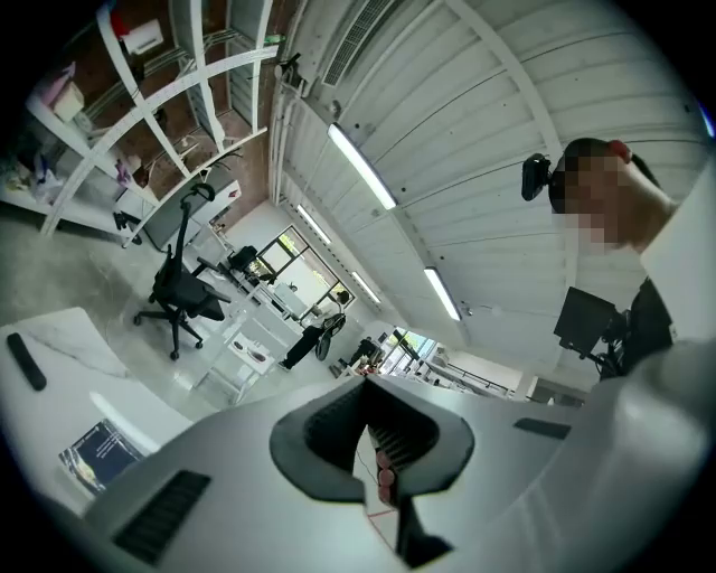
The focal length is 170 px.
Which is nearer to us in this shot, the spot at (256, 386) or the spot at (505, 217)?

The spot at (505, 217).

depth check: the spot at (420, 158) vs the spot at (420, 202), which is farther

The spot at (420, 202).

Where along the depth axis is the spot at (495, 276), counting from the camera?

Approx. 5.7 feet.

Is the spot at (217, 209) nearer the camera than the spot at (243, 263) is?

Yes.

